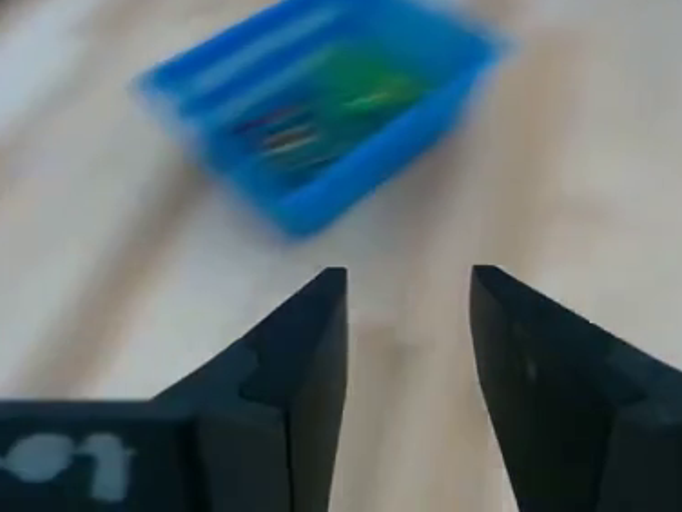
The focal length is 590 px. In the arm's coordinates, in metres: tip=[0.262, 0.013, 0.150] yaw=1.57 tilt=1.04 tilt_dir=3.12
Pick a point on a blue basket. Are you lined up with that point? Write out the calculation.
Blue basket: pixel (363, 6)
Going straight down, the gripper lands at: (377, 496)
Error right in the image ≈ -0.006 m
Error up in the image ≈ 0.272 m
Image right, in the arm's axes = (cos(yaw), sin(yaw)) = (cos(1.57), sin(1.57)) = (0.001, 1.000)
Image up, in the arm's axes = (-sin(yaw), cos(yaw)) = (-1.000, 0.001)
Move = error right · image right + error up · image up = -0.006 · (0.001, 1.000) + 0.272 · (-1.000, 0.001) = (-0.272, -0.006) m
New position = tip + move = (0.262, 0.013) + (-0.272, -0.006) = (-0.010, 0.007) m
Distance to move = √((-0.272)² + (-0.006)²) = 0.272 m
Lined up (within 0.02 m)? 0.272 ≥ 0.02, so no
